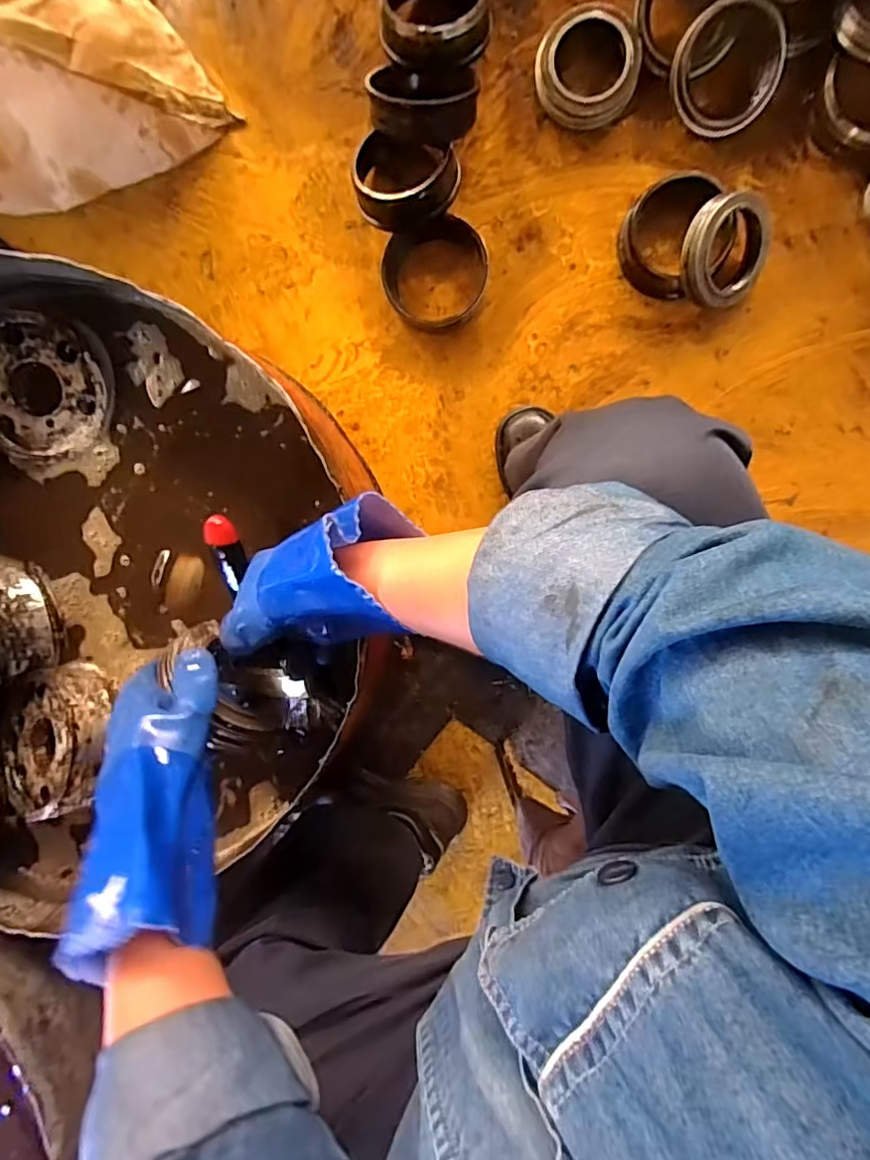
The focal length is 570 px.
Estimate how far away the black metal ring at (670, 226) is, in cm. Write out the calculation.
Edge pixels: (678, 173), (678, 300)
Actual span: about 14.5 cm
Apparent span = 300 - 173 = 127 px
Distance = focal length * actual span / apparent span = 570 * 14.5 / 127 = 65.1 cm
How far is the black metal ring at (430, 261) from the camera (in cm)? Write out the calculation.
Edge pixels: (442, 214), (442, 331)
Actual span: about 14.3 cm
Apparent span = 331 - 214 = 117 px
Distance = focal length * actual span / apparent span = 570 * 14.3 / 117 = 69.7 cm
